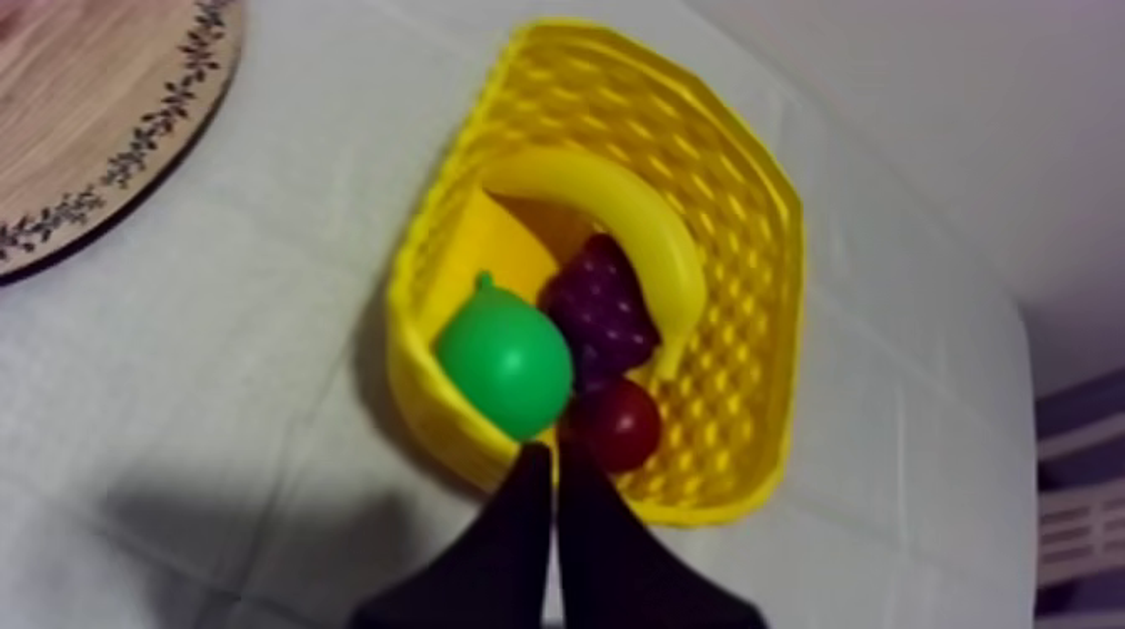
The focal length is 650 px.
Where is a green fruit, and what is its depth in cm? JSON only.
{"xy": [501, 343], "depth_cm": 26.0}
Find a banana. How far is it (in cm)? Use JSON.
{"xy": [556, 176], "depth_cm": 32.4}
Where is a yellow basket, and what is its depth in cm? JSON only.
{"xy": [583, 92], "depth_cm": 32.8}
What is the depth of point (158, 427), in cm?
23.3
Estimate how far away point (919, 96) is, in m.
0.537
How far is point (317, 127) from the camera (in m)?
0.318
